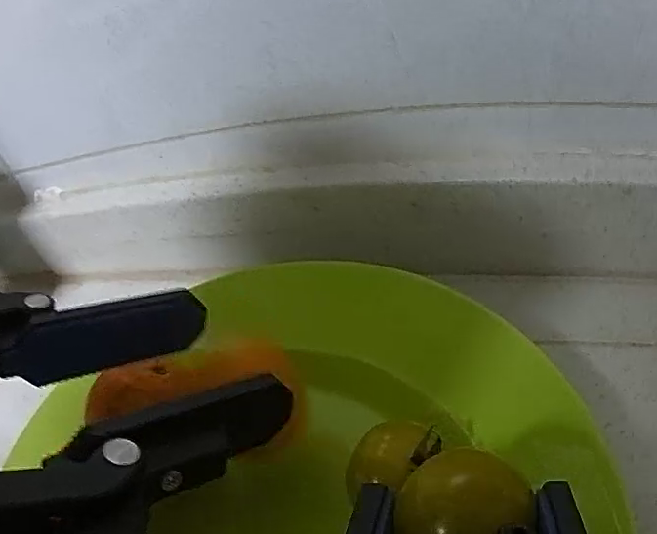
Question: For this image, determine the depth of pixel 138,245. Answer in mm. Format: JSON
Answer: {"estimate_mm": 269}

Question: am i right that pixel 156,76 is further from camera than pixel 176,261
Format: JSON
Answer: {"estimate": false}

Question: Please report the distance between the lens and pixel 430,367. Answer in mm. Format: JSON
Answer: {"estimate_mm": 177}

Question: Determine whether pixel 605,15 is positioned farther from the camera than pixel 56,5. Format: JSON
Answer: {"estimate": false}

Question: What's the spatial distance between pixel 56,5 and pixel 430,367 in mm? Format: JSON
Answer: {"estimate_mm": 190}

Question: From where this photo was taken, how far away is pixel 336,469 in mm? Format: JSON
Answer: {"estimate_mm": 175}

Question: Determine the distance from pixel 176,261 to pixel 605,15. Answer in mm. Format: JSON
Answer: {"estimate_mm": 200}

